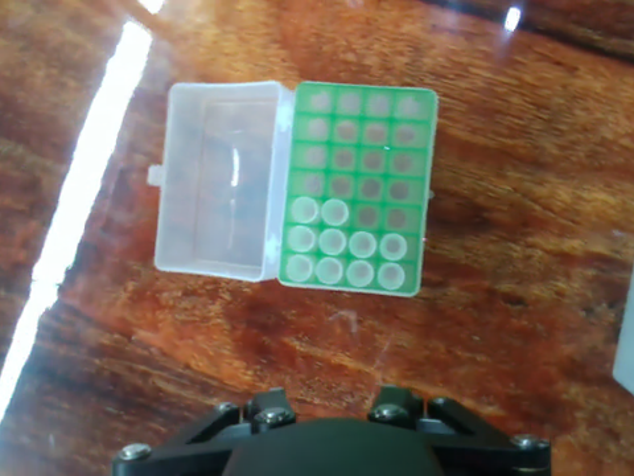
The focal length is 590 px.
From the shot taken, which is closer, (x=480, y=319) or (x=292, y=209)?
(x=292, y=209)

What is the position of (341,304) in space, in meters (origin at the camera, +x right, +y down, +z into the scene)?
(0.020, 0.055, 0.493)

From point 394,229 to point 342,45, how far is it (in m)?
0.208

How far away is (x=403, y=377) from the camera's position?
1.608ft

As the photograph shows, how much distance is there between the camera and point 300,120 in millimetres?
356

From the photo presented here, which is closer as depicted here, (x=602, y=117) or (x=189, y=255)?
(x=189, y=255)

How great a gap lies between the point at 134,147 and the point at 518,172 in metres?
0.318

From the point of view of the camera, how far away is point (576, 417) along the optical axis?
0.479 metres

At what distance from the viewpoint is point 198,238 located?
0.448 meters

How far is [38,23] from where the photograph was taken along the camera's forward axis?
1.677 feet

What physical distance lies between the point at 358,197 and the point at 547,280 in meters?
0.214

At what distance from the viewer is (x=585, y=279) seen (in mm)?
476

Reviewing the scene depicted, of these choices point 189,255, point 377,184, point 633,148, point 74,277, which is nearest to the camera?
point 377,184

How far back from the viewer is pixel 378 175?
0.351m

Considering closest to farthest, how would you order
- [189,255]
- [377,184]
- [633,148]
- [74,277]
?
[377,184] < [189,255] < [633,148] < [74,277]

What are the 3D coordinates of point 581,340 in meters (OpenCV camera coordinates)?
(0.214, 0.083, 0.477)

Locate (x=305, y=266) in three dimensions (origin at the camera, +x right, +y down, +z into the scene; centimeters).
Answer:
(-0.7, 1.7, 35.0)

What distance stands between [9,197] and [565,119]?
0.465m

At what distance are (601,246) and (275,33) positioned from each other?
12.49 inches

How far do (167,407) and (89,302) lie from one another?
11.0cm

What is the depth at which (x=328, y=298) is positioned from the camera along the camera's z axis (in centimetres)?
49.4

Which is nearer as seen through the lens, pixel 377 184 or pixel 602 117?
pixel 377 184

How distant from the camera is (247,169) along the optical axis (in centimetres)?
45.5
